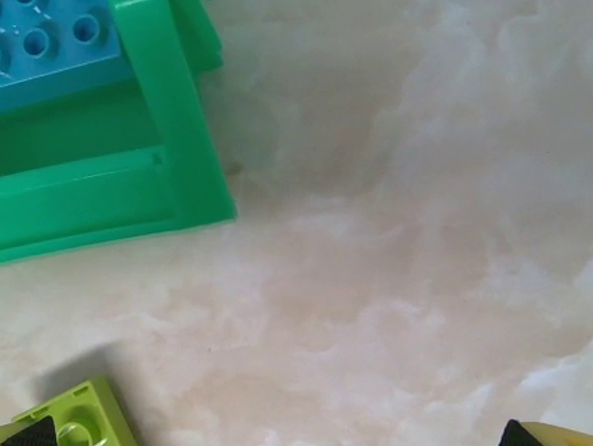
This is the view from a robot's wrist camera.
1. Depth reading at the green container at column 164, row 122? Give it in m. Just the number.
0.118
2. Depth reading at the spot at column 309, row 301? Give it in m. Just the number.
0.169
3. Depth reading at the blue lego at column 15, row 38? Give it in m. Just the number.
0.159
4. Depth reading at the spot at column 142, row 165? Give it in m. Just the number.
0.130
